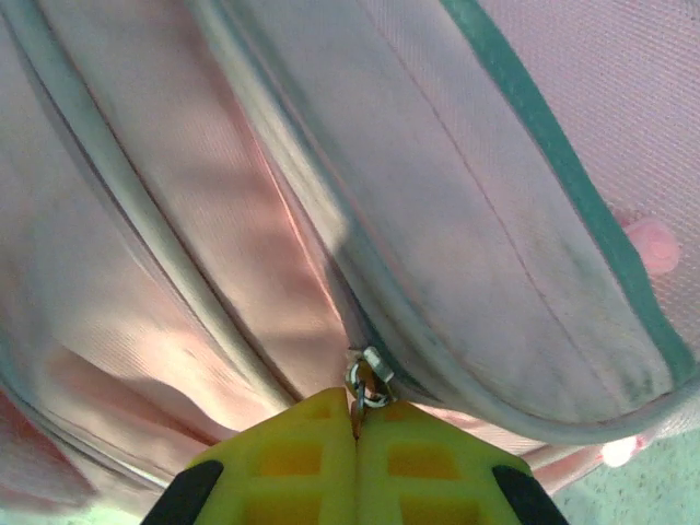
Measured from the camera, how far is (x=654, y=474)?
28.0cm

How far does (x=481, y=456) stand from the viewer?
0.065 metres

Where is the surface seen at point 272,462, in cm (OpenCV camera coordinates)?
(-1.2, 3.2, 6.8)

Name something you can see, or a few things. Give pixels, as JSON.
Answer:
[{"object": "bag", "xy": [438, 197]}]

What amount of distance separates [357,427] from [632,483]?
294mm

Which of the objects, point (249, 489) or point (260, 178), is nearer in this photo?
point (249, 489)

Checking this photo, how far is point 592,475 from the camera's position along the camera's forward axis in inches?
10.44

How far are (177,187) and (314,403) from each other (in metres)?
0.056

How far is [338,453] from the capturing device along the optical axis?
0.066 meters

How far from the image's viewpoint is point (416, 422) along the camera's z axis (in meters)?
0.076

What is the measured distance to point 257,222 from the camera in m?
0.099

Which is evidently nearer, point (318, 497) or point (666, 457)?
point (318, 497)

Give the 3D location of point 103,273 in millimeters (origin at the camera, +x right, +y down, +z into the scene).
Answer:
(-60, 3, 102)

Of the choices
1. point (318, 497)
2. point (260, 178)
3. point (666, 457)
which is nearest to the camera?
point (318, 497)

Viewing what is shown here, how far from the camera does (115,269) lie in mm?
102

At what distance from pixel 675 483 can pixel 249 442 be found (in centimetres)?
34.1

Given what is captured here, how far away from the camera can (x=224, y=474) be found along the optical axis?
6.0 centimetres
